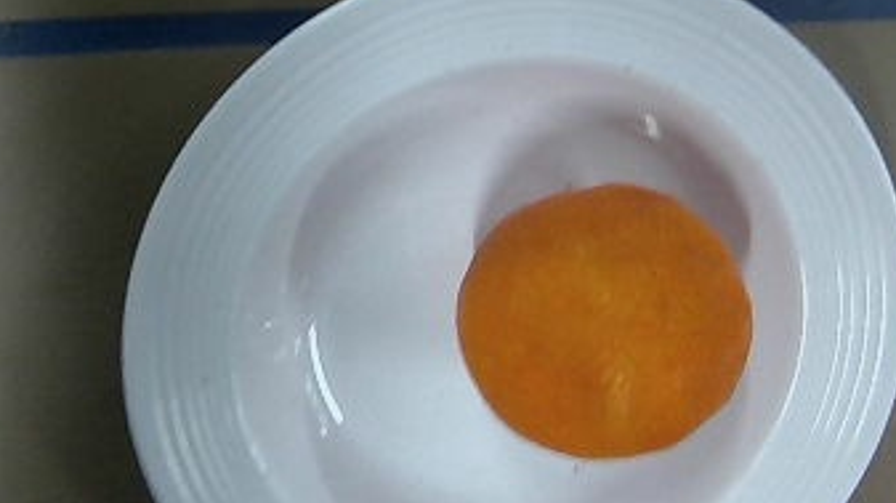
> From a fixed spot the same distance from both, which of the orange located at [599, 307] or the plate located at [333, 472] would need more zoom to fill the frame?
the orange
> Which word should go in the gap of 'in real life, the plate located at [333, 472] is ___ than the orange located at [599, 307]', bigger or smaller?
bigger
